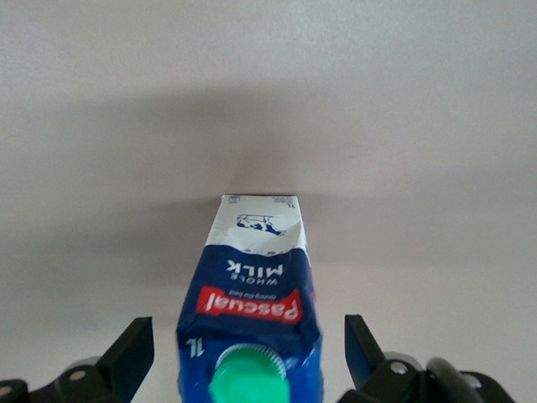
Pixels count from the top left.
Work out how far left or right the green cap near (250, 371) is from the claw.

0.1 centimeters right

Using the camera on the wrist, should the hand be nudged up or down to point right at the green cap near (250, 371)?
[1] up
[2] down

[2]

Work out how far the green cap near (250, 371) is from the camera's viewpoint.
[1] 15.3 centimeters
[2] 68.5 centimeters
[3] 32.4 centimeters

[1]

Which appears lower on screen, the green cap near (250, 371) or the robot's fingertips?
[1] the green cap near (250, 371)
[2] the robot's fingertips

[1]

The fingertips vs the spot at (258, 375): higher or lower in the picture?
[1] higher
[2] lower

[1]

